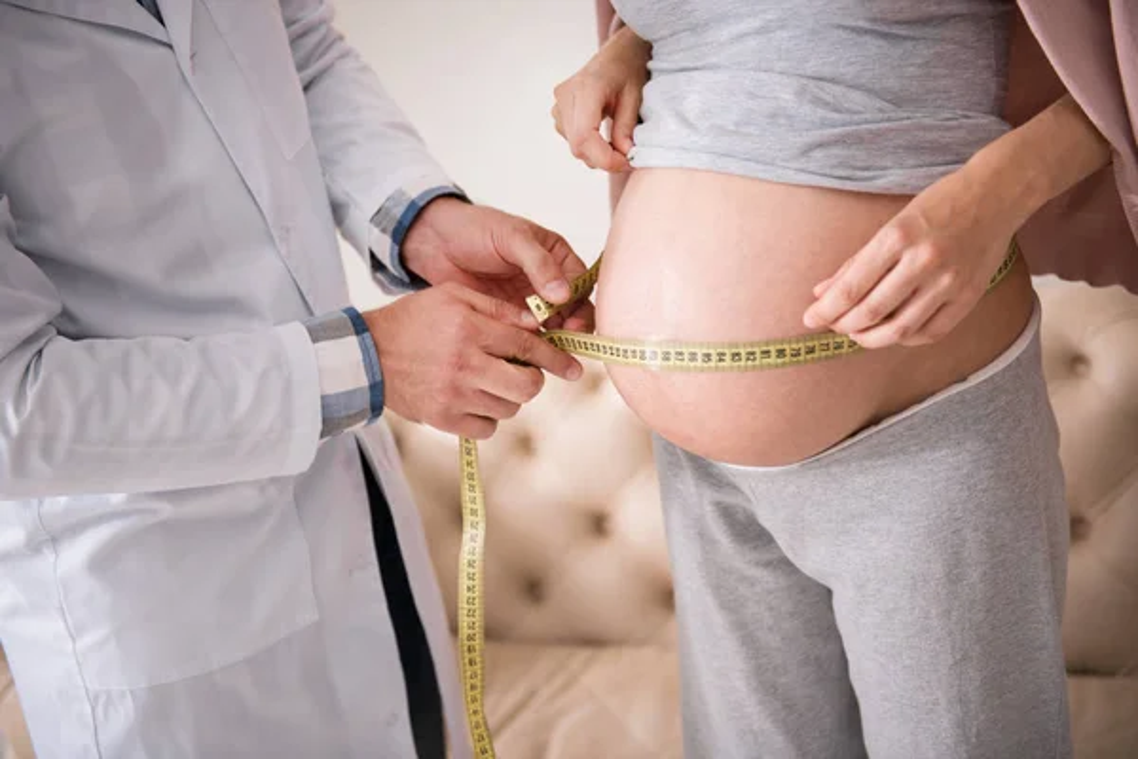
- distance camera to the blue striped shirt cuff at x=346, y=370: 107.4cm.
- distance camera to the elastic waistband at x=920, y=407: 98.7cm.
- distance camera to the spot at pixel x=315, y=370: 106.3cm.
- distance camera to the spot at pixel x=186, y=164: 110.8cm.
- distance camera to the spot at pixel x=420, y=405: 109.8cm.
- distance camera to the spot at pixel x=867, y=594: 102.3cm.
